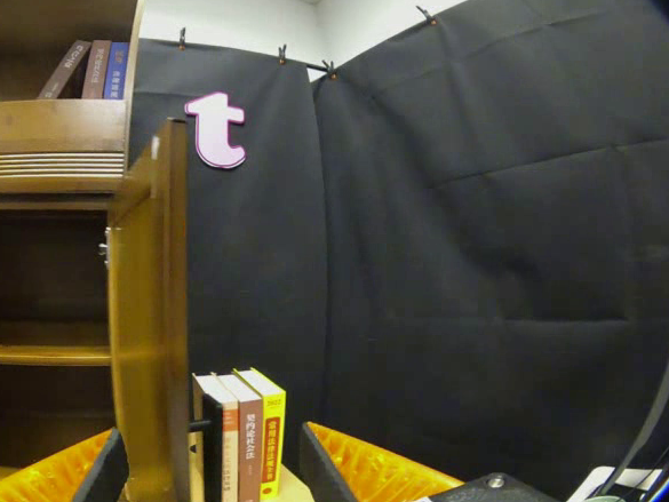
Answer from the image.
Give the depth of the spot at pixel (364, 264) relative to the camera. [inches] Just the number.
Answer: 47.6
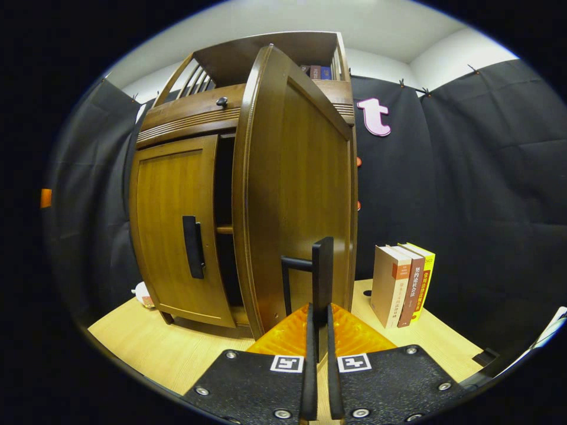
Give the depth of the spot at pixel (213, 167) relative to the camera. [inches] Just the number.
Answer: 15.6
